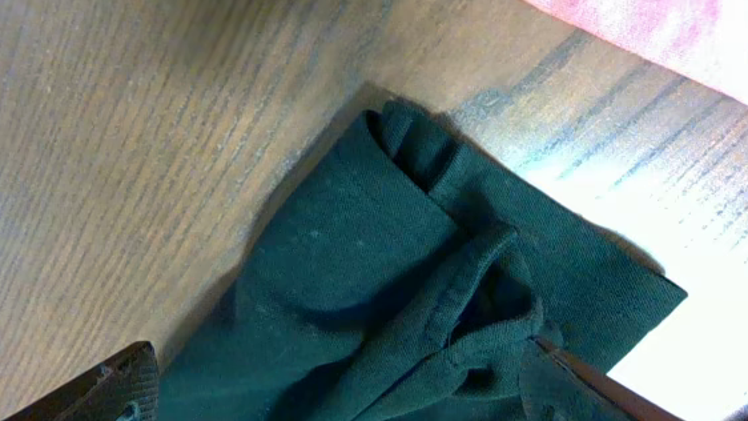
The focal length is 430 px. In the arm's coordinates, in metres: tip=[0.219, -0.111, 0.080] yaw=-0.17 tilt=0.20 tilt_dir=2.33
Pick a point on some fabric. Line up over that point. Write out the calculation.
Fabric: at (421, 263)
Going straight down, the gripper lands at: (366, 255)
Error right in the image ≈ 0.020 m
Error up in the image ≈ -0.003 m
Image right, in the arm's axes = (cos(yaw), sin(yaw)) = (cos(-0.17), sin(-0.17)) = (0.986, -0.169)
Image up, in the arm's axes = (-sin(yaw), cos(yaw)) = (0.169, 0.986)
Move = error right × image right + error up × image up = 0.020 × (0.986, -0.169) + (-0.003) × (0.169, 0.986) = (0.019, -0.006) m
Target = tip + move = (0.219, -0.111) + (0.019, -0.006) = (0.238, -0.117) m
Distance to move = √(0.019² + (-0.006)²) = 0.01992 m
Lined up to begin with (within 0.02 m)? 0.01992 < 0.02, so yes
